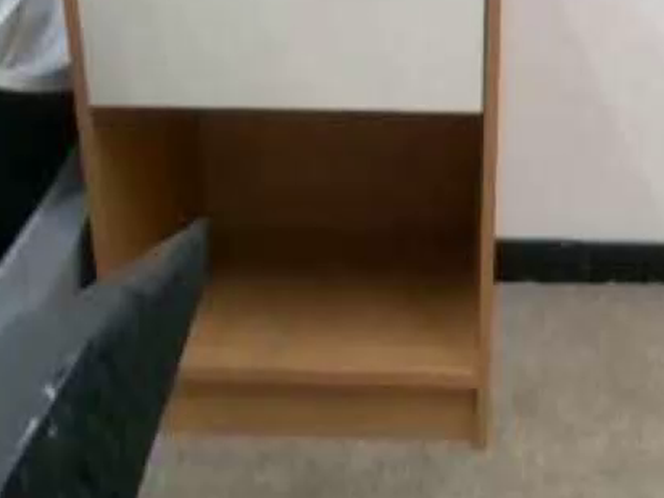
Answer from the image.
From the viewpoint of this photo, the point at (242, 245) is 42 in away.
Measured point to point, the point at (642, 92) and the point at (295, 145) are 18 in apart.
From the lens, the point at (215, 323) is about 36 in away.
